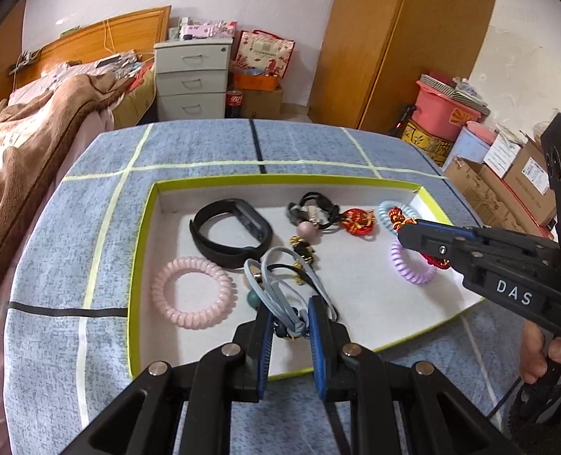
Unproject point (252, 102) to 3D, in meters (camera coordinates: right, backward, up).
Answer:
(-0.188, -1.399, 0.809)

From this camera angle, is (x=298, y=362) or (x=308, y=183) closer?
(x=298, y=362)

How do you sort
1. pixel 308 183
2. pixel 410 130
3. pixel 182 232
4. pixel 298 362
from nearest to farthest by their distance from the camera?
pixel 298 362, pixel 182 232, pixel 308 183, pixel 410 130

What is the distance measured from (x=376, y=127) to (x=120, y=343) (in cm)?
120.8

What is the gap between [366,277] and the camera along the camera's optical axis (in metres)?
0.181

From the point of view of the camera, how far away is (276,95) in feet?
4.611

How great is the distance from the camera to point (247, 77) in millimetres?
1269

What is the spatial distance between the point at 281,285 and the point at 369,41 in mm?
1172

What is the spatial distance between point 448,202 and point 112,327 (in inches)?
16.22

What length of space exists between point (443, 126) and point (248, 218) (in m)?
1.070

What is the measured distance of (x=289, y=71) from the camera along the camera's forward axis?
1464 mm

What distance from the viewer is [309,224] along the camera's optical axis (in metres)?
0.191

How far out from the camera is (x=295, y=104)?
1672 mm

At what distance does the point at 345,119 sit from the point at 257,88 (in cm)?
61.8

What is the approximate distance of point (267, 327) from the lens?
0.092m

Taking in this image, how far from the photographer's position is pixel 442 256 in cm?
12.6

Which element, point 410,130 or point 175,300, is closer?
point 175,300

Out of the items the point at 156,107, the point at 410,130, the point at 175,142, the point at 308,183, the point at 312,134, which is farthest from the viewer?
the point at 156,107

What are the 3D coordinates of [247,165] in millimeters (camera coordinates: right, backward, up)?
(-37, -261, 69)

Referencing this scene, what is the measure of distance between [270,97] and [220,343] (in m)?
1.574

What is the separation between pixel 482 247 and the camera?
0.099m

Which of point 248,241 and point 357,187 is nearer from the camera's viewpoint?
point 248,241

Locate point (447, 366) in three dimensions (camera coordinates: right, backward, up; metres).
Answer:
(0.134, -0.134, -0.111)
